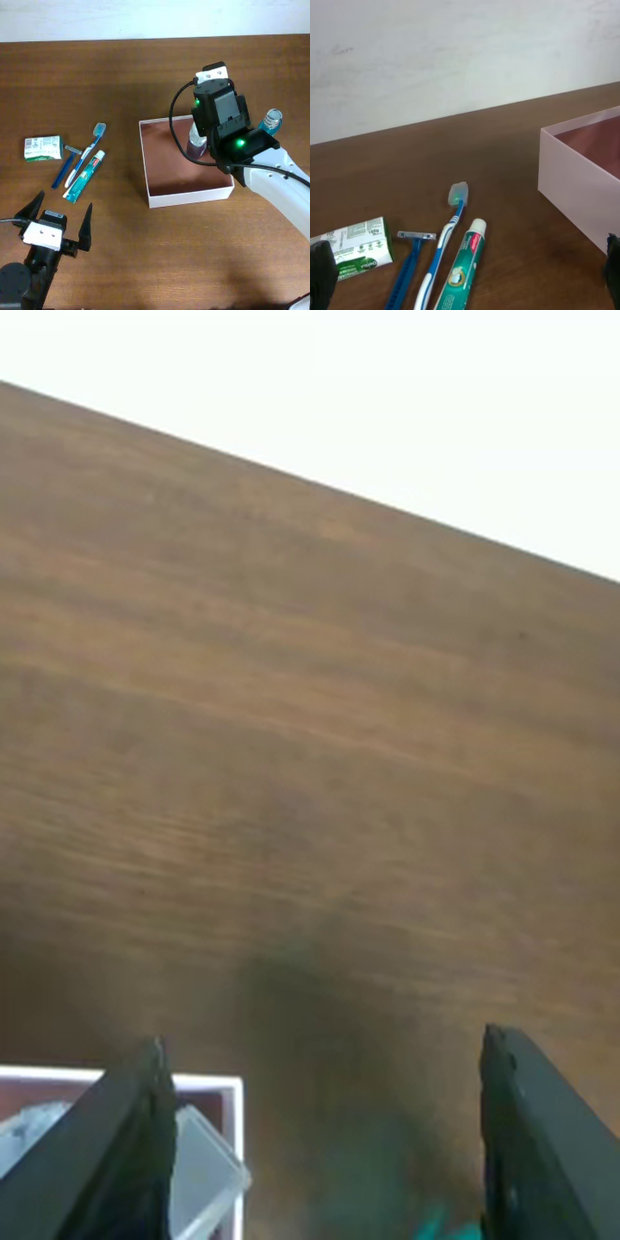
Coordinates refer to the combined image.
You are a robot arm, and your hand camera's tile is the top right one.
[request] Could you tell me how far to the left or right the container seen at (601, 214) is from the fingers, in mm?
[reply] Right: 127 mm.
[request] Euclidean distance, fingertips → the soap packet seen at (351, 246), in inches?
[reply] 9.4 in.
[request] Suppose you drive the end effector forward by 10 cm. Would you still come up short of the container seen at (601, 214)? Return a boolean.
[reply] True
